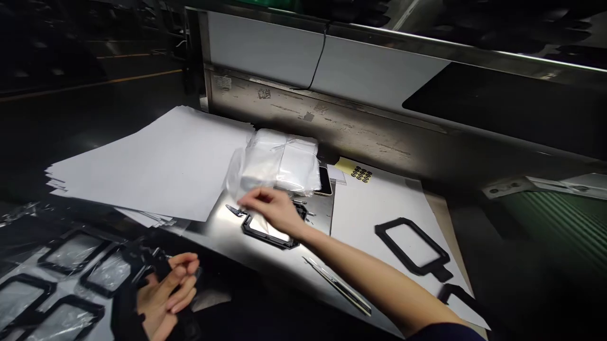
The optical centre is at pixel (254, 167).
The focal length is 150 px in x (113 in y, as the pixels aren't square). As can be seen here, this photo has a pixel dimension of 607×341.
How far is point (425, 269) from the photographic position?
0.353m

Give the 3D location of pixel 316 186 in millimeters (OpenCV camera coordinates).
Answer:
(176, 70, 423)

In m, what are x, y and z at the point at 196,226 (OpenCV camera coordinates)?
(-0.136, 0.189, 0.356)

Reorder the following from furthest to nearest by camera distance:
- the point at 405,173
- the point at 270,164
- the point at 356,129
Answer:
1. the point at 405,173
2. the point at 356,129
3. the point at 270,164

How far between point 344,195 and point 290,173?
0.220 metres

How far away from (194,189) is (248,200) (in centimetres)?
20.8

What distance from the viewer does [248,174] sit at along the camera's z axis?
40.7 cm

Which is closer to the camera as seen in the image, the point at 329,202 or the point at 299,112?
the point at 329,202

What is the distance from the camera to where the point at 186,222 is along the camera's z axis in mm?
351

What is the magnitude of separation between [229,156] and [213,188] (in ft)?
0.528

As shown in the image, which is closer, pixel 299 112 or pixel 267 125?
pixel 299 112

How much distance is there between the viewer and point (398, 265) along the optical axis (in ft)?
1.161

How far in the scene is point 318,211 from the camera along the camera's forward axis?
0.423 metres

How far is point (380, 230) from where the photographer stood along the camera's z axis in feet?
1.317

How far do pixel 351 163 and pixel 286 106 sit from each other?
388 millimetres

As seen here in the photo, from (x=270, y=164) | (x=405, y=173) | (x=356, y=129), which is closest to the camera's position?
(x=270, y=164)

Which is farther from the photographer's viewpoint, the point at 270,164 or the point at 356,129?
the point at 356,129

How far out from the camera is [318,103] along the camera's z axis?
479 millimetres

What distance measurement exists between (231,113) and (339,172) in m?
0.536

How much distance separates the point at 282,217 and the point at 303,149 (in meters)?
0.356

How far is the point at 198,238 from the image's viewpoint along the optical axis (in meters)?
0.340

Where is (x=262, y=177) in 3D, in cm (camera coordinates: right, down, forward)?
(2.3, 3.6, 40.0)

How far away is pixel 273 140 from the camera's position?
1.650ft
